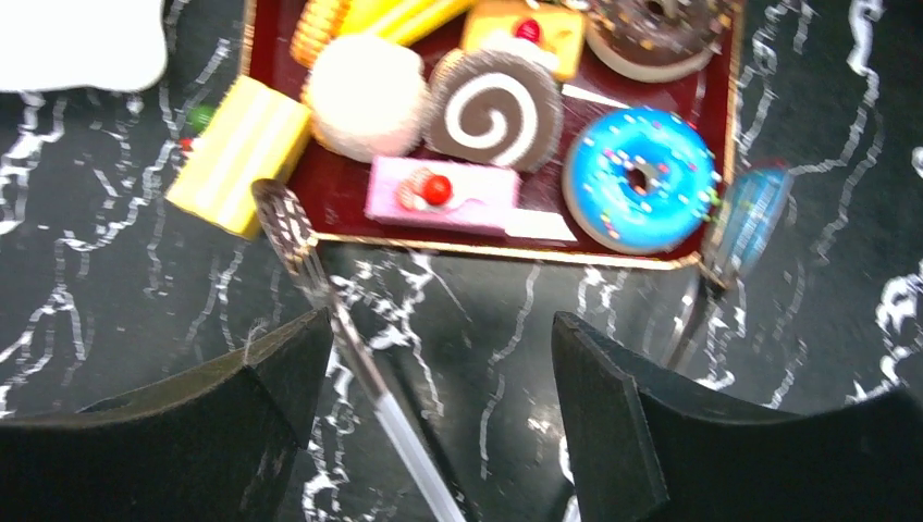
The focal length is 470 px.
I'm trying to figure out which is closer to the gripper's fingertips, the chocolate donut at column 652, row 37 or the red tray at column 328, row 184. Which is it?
the red tray
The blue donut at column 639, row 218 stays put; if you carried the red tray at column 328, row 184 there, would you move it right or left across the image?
right
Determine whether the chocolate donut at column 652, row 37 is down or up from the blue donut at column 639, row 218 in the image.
up
